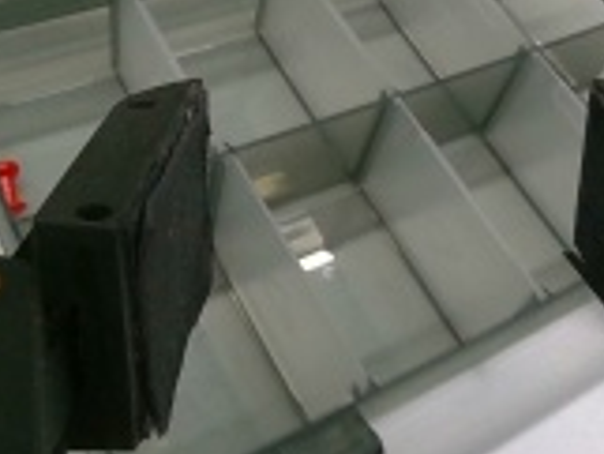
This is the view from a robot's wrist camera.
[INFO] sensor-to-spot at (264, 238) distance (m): 0.18
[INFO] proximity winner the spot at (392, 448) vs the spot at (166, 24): spot at (392, 448)
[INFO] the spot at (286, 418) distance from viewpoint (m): 0.20
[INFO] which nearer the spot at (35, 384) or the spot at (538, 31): spot at (35, 384)
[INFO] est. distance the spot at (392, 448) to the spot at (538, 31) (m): 0.15
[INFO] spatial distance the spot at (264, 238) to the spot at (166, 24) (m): 0.09
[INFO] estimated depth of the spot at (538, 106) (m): 0.23
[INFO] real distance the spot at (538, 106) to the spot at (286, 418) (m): 0.11
